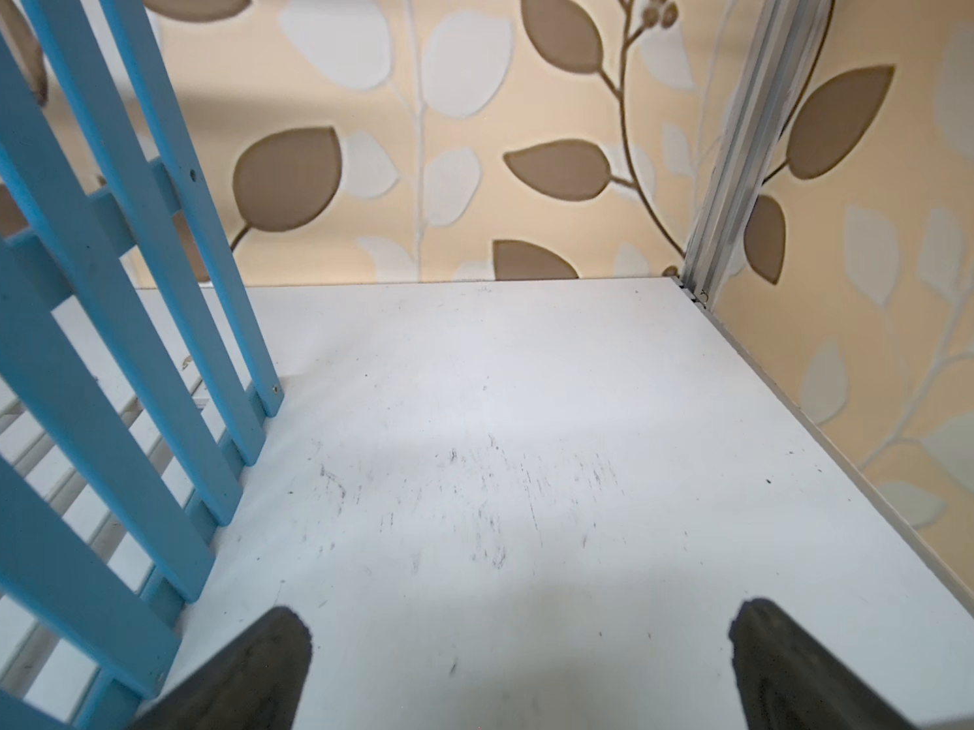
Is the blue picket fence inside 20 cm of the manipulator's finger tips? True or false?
true
